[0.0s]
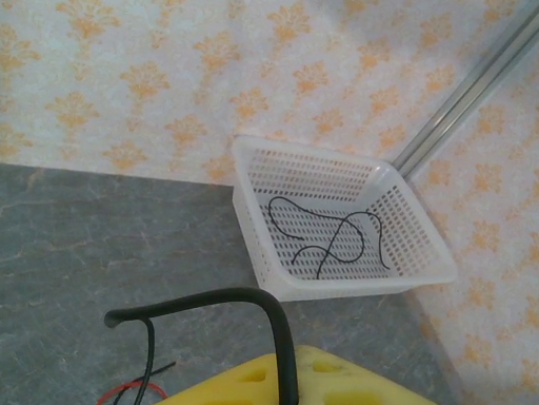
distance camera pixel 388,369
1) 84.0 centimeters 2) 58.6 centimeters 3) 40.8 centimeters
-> 2
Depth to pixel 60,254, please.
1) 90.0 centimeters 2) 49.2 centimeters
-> 2
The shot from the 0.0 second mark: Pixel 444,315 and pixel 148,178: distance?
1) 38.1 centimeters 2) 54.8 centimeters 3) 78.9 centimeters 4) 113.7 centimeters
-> 2
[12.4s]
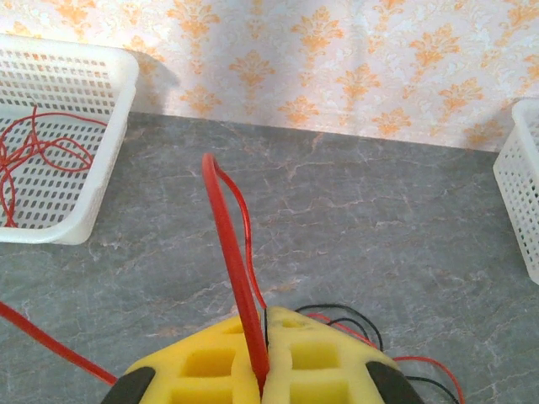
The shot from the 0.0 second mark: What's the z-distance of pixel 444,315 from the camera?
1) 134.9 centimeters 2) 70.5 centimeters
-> 2
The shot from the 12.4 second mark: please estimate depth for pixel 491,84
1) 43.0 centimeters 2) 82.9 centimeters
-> 1
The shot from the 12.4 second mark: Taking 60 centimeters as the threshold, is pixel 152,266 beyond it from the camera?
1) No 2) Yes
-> 1
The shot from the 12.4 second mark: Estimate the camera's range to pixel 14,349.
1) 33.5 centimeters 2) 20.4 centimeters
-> 1
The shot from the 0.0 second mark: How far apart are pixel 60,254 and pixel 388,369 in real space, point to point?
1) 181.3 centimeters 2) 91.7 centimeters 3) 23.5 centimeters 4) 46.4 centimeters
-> 4
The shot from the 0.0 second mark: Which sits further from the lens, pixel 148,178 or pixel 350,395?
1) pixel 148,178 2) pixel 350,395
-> 1
